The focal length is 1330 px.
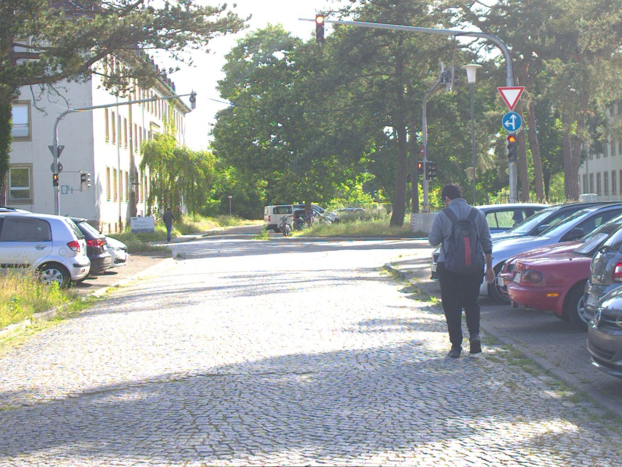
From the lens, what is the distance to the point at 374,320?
1764 cm

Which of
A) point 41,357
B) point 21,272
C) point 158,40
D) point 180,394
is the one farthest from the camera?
point 158,40

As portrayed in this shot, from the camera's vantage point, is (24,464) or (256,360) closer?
(24,464)

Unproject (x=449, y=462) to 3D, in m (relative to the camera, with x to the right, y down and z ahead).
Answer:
(0.81, 1.33, 7.84)

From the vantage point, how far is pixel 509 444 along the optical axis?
337 inches

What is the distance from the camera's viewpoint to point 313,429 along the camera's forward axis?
8923mm

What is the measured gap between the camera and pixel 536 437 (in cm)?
883

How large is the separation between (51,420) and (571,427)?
371 centimetres

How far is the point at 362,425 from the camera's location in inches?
359

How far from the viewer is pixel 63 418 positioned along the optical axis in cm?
974

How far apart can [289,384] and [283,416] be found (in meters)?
1.73

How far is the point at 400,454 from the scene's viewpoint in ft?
26.8

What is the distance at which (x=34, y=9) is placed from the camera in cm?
4355

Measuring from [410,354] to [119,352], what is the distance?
3118mm

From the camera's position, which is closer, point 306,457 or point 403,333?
point 306,457

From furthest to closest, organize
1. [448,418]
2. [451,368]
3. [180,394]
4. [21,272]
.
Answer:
[21,272], [451,368], [180,394], [448,418]

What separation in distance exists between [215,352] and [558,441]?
18.9ft

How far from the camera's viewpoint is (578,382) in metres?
11.4

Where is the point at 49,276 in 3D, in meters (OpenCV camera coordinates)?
(-4.45, 0.72, 22.58)

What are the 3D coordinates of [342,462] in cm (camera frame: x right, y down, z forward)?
(19, 134, 788)

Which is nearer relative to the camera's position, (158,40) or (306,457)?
(306,457)

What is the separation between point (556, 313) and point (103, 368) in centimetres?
567

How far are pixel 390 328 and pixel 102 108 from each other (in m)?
49.3
